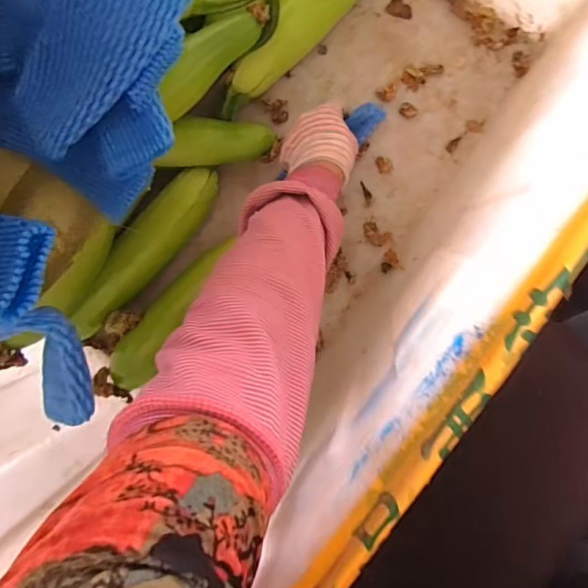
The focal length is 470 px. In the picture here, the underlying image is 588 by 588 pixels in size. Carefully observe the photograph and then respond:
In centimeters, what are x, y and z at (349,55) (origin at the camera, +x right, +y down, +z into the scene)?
(6.9, -29.1, 52.6)

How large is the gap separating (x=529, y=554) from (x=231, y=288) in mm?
282

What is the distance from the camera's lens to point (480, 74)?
1.635 feet

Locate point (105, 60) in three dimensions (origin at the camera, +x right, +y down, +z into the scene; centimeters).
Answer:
(-10.9, -14.0, 27.5)

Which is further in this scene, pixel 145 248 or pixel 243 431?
pixel 145 248

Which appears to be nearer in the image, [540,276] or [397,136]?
[540,276]

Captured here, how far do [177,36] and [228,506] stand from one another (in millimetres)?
249

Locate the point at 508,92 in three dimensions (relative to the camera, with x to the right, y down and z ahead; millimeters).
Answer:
(253, -237, 491)

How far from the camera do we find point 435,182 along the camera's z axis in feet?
1.735

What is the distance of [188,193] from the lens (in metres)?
0.543

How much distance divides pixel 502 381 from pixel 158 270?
0.456 metres

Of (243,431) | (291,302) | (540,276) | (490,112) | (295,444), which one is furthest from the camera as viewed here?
(490,112)

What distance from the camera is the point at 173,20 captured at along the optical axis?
0.261m

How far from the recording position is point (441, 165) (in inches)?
20.59

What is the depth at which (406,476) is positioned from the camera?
215 mm

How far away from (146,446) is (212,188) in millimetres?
391

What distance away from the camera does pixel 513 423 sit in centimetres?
34.6

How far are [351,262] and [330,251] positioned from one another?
0.565 feet

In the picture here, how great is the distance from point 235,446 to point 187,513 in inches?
1.43

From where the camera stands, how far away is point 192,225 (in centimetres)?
56.5

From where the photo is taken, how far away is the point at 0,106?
325 millimetres

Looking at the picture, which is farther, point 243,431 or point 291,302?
point 291,302

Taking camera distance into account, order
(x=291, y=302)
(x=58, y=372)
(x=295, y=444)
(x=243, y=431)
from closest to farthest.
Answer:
(x=243, y=431) → (x=295, y=444) → (x=291, y=302) → (x=58, y=372)
